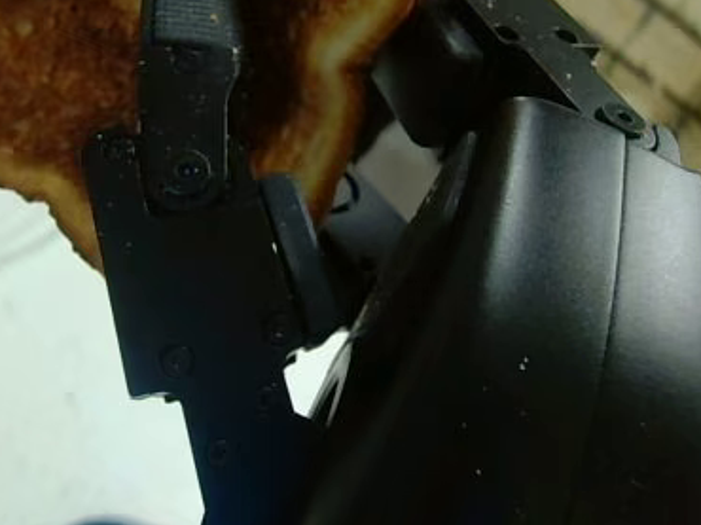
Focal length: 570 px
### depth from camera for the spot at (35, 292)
About 34.1 cm.

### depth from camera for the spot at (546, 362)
About 5.9 cm.

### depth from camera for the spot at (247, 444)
About 6.9 cm.

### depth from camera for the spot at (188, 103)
About 7.5 cm.

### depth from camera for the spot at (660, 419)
About 5.9 cm.

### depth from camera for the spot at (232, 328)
About 7.0 cm.

